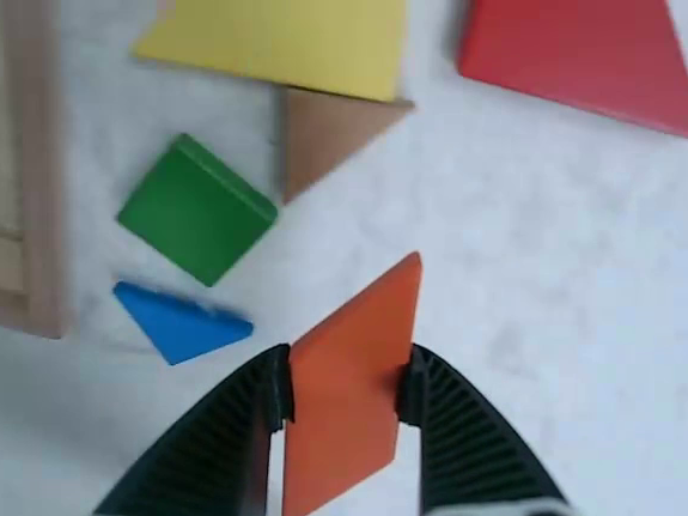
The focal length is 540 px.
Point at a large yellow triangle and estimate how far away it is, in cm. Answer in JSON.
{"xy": [288, 43], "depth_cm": 13.9}
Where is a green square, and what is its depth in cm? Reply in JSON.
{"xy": [194, 208], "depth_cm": 16.2}
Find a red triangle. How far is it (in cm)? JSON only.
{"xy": [576, 53], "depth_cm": 13.4}
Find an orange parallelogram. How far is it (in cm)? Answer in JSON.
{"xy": [360, 310], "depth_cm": 11.7}
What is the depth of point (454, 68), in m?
0.14
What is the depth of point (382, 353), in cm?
12.3
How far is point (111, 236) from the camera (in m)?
0.18
